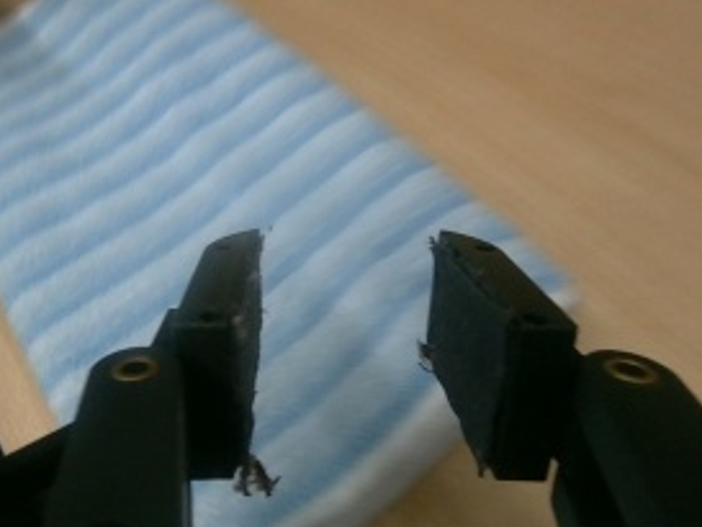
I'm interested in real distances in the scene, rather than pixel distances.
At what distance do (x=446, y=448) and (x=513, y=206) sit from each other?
9.5 cm

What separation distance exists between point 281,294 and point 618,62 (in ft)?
0.596

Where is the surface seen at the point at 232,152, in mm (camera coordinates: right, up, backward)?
(-52, 48, -239)

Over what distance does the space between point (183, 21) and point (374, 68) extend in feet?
0.356

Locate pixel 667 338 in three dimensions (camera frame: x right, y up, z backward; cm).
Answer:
(10.0, -2.4, -18.9)

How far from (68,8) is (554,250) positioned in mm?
291

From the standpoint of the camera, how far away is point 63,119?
0.838 feet

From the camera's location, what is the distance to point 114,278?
207mm

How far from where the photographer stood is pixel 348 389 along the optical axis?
0.182 meters

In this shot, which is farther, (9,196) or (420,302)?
(9,196)

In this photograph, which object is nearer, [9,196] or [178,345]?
[178,345]

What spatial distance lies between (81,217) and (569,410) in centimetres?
20.8

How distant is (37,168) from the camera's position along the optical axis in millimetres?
239

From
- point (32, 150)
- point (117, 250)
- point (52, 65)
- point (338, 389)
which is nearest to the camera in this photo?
point (338, 389)

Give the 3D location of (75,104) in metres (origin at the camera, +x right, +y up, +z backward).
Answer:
(-0.135, 0.079, -0.261)

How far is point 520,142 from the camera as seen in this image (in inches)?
9.22

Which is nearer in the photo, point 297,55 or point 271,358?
point 271,358

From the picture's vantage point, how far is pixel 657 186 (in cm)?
22.0

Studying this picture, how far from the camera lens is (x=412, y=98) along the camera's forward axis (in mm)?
250

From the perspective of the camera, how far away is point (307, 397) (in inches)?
7.12

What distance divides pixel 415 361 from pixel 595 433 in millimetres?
120

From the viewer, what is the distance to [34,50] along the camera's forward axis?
0.286 metres

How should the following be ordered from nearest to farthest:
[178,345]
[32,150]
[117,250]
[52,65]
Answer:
[178,345] < [117,250] < [32,150] < [52,65]
